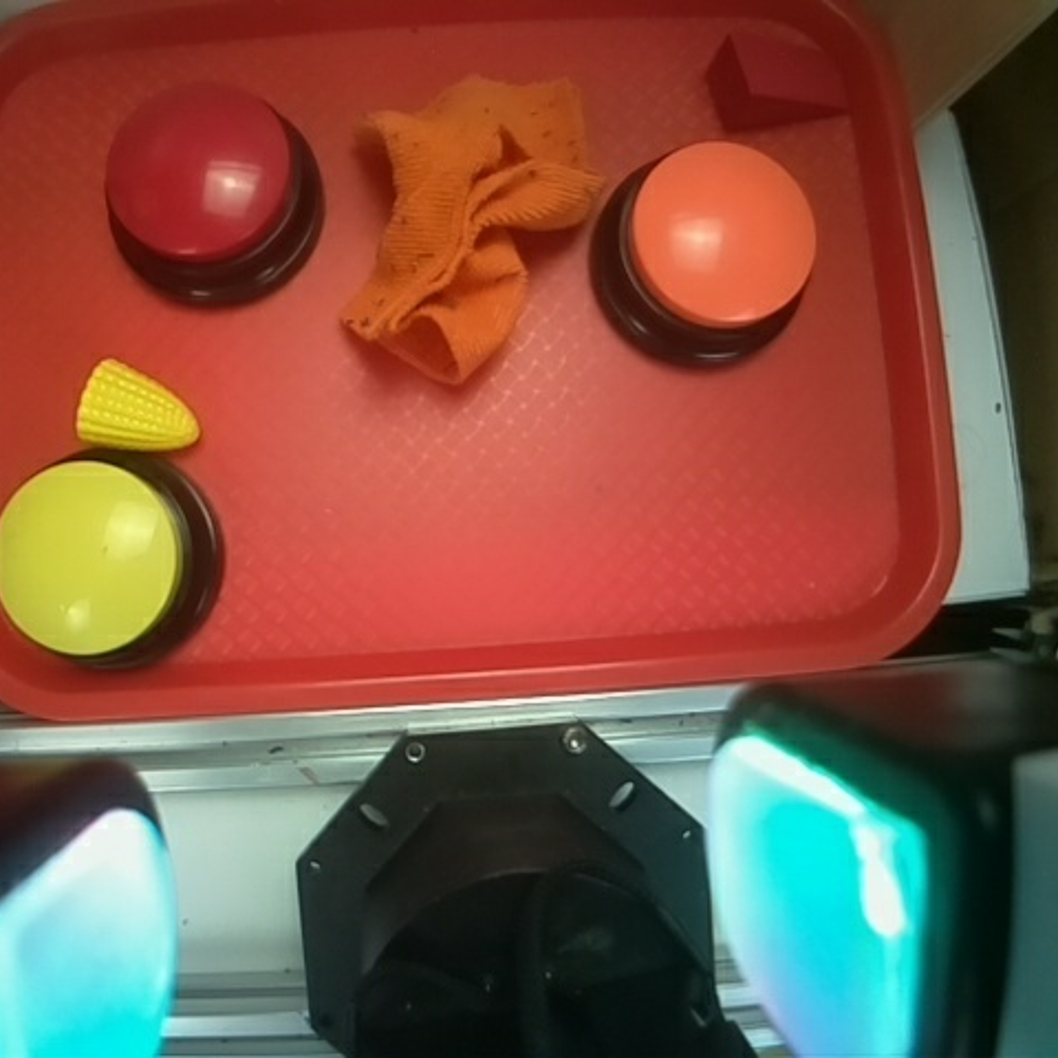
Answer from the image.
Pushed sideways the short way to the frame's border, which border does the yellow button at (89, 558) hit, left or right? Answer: left
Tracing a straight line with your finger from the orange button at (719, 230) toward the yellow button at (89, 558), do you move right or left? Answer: left
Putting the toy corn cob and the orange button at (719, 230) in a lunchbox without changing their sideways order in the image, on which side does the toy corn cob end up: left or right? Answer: left
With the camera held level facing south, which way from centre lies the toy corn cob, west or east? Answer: east
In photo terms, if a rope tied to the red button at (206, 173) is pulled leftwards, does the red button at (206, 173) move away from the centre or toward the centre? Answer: away from the centre
